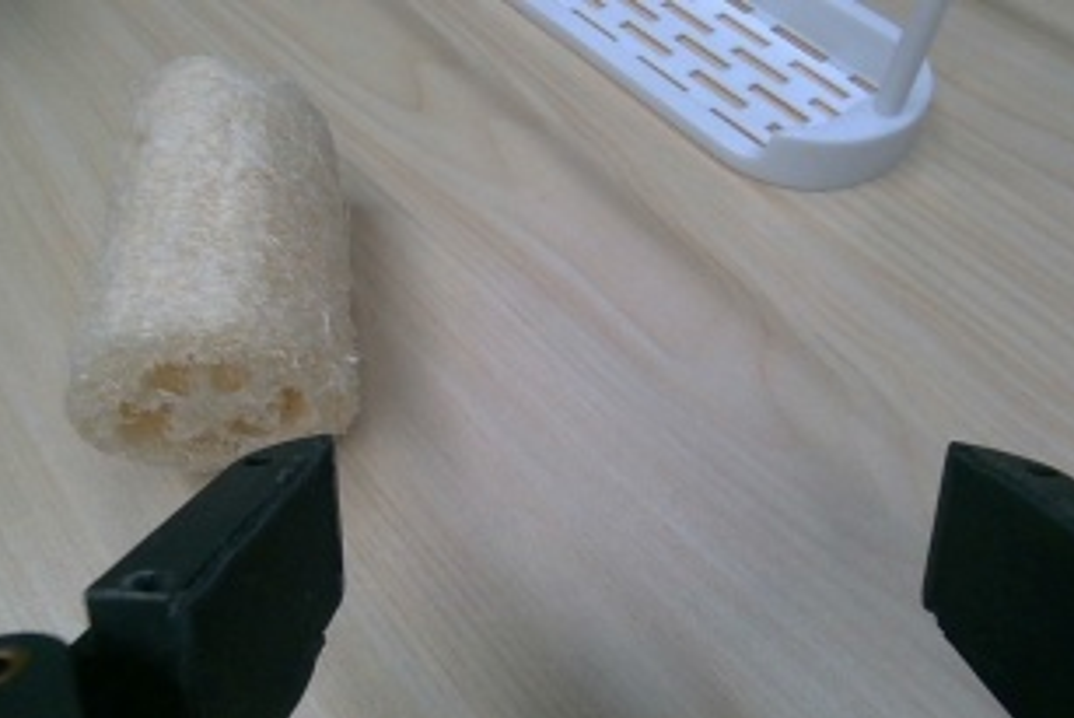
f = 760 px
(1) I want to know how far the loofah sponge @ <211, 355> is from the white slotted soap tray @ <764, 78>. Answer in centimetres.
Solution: 18.2 centimetres
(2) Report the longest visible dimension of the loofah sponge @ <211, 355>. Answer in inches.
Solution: 3.4 inches
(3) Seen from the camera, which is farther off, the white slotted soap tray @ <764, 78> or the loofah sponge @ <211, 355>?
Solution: The white slotted soap tray
